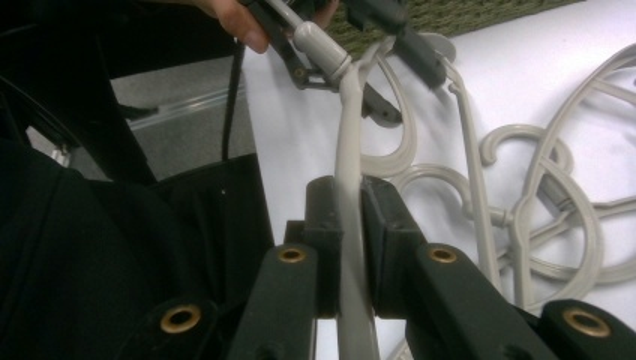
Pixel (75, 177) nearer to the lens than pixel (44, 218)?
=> No
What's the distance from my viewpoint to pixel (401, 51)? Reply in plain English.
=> I'd say 19.5 cm.
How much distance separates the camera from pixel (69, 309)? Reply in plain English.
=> 21.8 cm from the camera.
